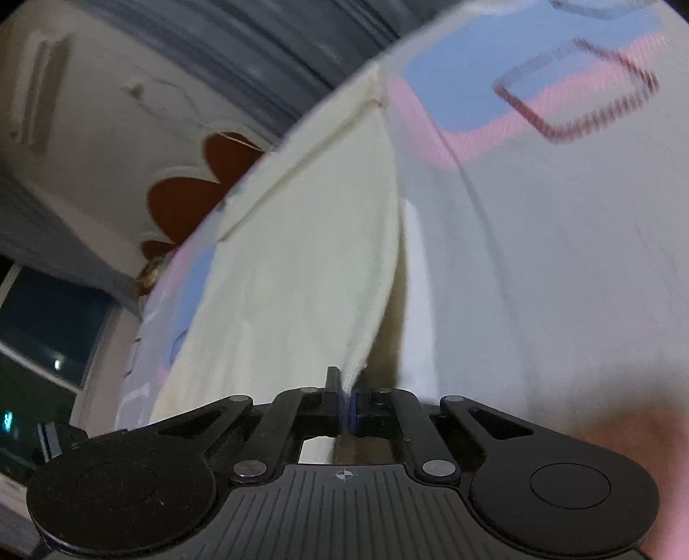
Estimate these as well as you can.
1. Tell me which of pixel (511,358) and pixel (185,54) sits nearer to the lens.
Pixel (511,358)
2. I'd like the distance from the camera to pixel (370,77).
17.3 inches
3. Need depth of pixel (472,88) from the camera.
9.1 inches
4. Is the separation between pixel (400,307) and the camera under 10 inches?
Yes
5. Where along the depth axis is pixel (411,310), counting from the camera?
7.2 inches
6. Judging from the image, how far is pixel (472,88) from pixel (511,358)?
9.8 inches
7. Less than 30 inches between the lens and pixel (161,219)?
No
